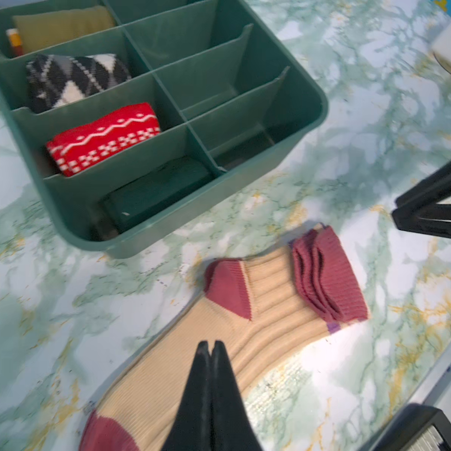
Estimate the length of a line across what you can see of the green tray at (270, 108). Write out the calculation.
Physical size ≈ 23.6 cm
Edges: (15, 140), (265, 26)
Size in the image = sqrt((265 - 15)^2 + (140 - 26)^2) = 275 px
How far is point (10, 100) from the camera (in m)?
0.194
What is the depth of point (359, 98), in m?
0.351
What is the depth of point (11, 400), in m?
0.189
